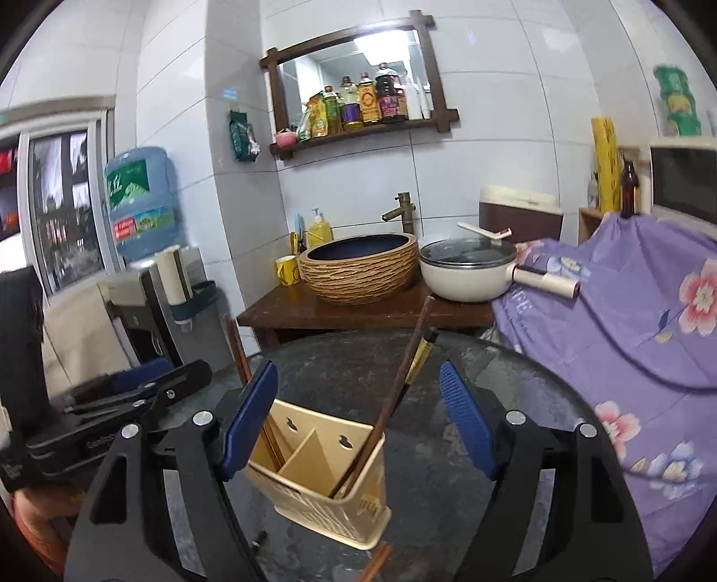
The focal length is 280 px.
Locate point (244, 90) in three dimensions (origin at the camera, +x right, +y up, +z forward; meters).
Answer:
(-0.468, 0.821, 0.848)

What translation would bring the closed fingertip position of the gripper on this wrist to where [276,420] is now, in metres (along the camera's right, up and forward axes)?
(-0.084, -0.097, 0.120)

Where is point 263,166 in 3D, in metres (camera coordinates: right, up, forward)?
(-0.397, 0.514, 1.026)

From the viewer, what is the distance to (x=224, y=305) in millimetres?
953

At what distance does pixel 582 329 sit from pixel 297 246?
1.06 m

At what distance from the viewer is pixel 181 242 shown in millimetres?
882

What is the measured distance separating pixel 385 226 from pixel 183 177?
81.9cm

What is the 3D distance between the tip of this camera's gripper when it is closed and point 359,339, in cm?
50.9

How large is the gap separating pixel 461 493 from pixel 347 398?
0.26 m

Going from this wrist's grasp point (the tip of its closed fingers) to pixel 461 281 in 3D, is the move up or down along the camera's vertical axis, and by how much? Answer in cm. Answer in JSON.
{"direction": "up", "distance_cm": 5.4}

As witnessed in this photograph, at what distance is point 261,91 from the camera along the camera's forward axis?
3.122 ft

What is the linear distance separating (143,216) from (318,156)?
732 mm

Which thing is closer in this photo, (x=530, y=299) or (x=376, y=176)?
(x=530, y=299)

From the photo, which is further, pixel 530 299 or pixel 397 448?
pixel 530 299

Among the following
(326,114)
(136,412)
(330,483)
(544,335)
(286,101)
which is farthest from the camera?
(286,101)

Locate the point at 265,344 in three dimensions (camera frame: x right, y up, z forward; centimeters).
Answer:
(-35.3, -21.3, 99.5)

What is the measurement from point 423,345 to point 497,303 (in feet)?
1.92

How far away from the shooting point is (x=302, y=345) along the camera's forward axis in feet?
2.10

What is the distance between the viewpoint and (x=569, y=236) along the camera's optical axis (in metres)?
0.89

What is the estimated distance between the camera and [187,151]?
756 millimetres

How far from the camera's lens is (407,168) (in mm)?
989

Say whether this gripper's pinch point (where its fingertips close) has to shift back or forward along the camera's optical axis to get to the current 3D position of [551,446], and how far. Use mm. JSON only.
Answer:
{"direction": "back", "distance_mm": 71}

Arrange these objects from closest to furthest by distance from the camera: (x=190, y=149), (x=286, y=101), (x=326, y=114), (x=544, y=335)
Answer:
(x=544, y=335)
(x=190, y=149)
(x=326, y=114)
(x=286, y=101)

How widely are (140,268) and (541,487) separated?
107.6 centimetres

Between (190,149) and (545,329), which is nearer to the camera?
(545,329)

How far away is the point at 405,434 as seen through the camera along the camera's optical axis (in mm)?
354

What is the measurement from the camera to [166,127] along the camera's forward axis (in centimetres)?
74.0
